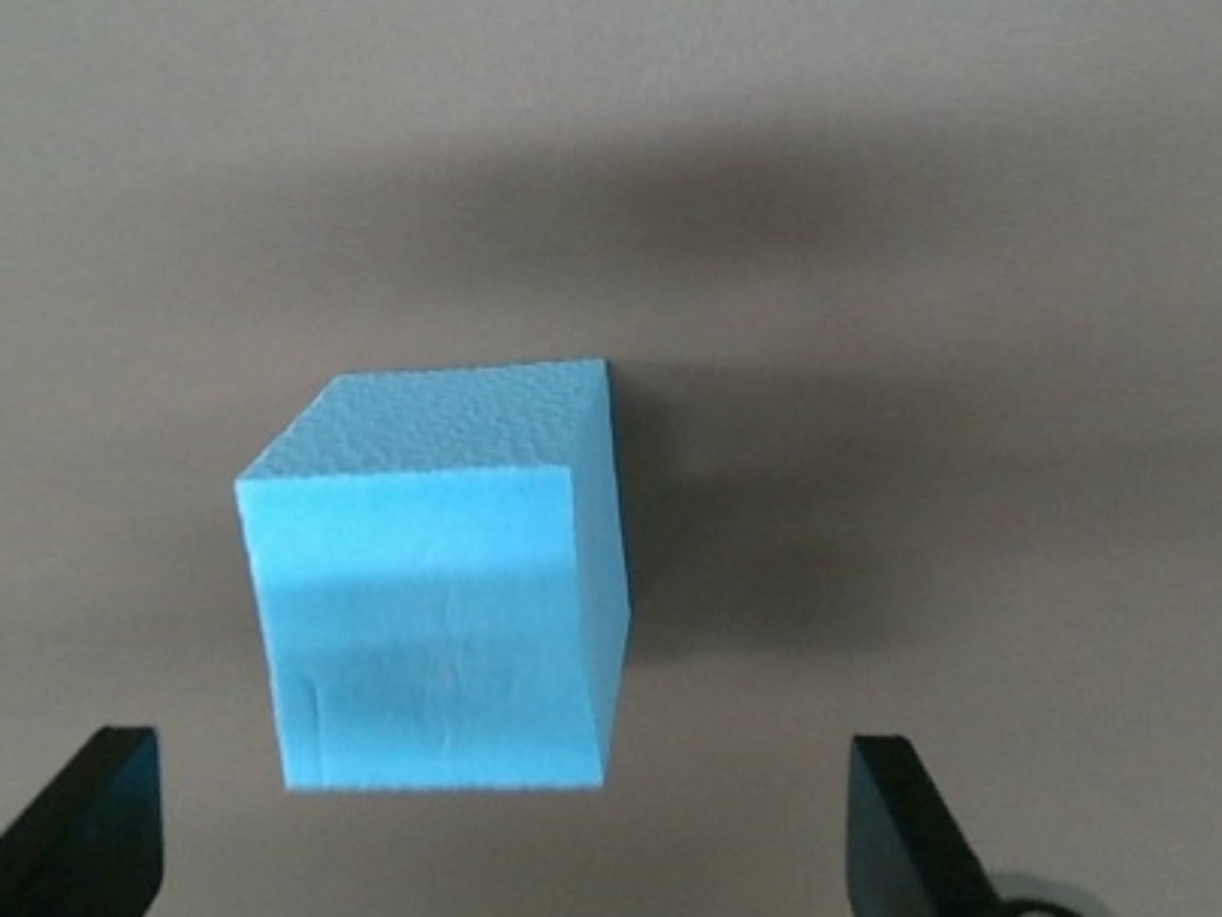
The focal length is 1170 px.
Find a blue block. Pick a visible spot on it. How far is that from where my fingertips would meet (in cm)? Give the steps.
Where the fingertips would meet: pixel (509, 756), depth ≈ 16.4 cm
Blue block: pixel (429, 514), depth ≈ 18.5 cm
Ahead = object depth − fingertip depth = 18.5 − 16.4 = 2.1 cm
Right of the fingertips ≈ -1.4 cm
Down from the fingertips ≈ -3.1 cm
Distance = √(ahead² + right² + down²) = √(2.1² + (-1.4)² + (-3.1)²) = 4.0 cm
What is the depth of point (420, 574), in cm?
18.8
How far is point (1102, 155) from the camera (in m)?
0.218
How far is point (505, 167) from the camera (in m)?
0.230
